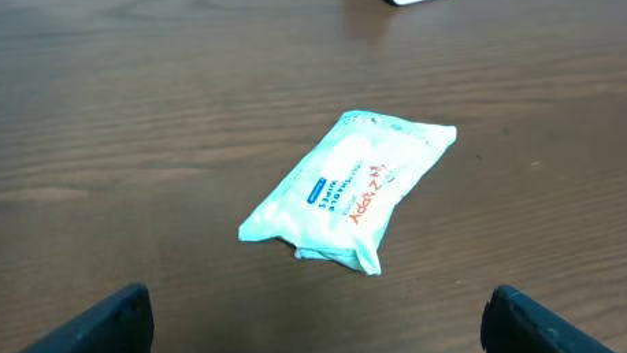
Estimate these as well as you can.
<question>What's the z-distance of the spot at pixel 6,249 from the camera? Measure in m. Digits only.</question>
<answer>0.255</answer>
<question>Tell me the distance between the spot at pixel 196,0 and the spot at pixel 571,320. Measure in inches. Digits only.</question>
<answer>17.2</answer>
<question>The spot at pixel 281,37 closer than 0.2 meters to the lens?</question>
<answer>No.</answer>
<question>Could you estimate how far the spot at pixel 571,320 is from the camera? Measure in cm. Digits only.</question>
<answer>22.7</answer>
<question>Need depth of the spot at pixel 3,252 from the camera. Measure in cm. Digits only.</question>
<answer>25.4</answer>
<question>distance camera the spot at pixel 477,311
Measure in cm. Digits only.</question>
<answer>23.0</answer>
